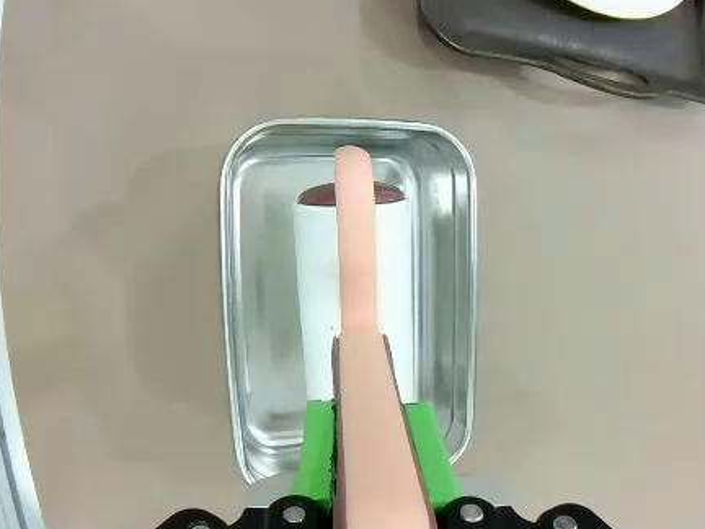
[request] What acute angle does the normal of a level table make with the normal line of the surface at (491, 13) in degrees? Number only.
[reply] 3
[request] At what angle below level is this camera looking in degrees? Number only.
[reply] 71
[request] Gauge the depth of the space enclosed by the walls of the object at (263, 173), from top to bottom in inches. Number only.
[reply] 2
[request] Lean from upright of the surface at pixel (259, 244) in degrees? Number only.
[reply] 88
